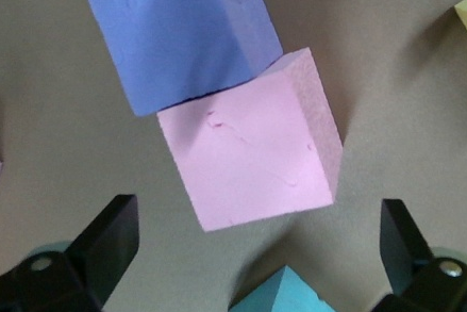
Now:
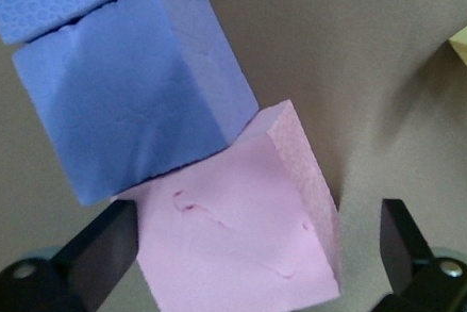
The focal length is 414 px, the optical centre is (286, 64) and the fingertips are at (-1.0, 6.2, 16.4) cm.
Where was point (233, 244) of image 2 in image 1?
[251, 156]
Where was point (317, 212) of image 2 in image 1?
[321, 139]
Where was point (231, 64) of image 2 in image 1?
[261, 13]
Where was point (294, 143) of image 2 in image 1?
[307, 82]
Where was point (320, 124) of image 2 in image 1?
[334, 70]
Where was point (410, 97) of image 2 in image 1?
[415, 53]
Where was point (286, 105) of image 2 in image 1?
[304, 52]
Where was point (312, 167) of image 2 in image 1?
[322, 105]
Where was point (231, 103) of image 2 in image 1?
[258, 45]
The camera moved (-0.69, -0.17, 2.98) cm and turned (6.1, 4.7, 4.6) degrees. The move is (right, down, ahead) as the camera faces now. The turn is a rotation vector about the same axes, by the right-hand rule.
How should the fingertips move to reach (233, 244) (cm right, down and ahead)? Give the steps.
In image 1: (251, 156)
Lens distortion: small
Corrected for the turn = (251, 156) rotated by (-6.1, -4.7, -4.6) degrees = (225, 209)
Parallax in y = 209 − 244 = -35 px
Pixels from centre = 209 − 64 = 145 px
Depth = (focal length × move down − pixels from centre × move ahead) / parallax = (414 × (-0.17) − 145 × 2.98) / (-35) = (-70.38 − 432.1) / (-35) = -502.48 / (-35) = 14.4 cm
Right of the camera = (x − centre x) × depth / focal length = (233 − 286) × 14.4 / 414 = -1.8 cm
Down from the camera = (y − centre y) × depth / focal length = (244 − 64) × 14.4 / 414 = 6.3 cm
From the fingertips = (right, down, depth) − fingertips = (-1.8, 6.3, 14.4) − (-1.0, 6.2, 16.4) = (-0.8, 0.1, -2.0) cm
Between the fingers? yes
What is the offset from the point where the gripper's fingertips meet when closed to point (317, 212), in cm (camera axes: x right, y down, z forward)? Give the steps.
In image 1: (321, 139)
Lens distortion: small
Corrected for the turn = (321, 139) rotated by (-6.1, -4.7, -4.6) degrees = (295, 183)
Parallax in y = 183 − 212 = -29 px
Pixels from centre = 183 − 64 = 119 px
Depth = (focal length × move down − pixels from centre × move ahead) / parallax = (414 × (-0.17) − 119 × 2.98) / (-29) = (-70.38 − 354.62) / (-29) = -425 / (-29) = 14.7 cm
Right of the camera = (x − centre x) × depth / focal length = (317 − 286) × 14.7 / 414 = 1.1 cm
Down from the camera = (y − centre y) × depth / focal length = (212 − 64) × 14.7 / 414 = 5.3 cm
From the fingertips = (right, down, depth) − fingertips = (1.1, 5.3, 14.7) − (-1.0, 6.2, 16.4) = (2.1, -0.9, -1.7) cm
Between the fingers? maybe
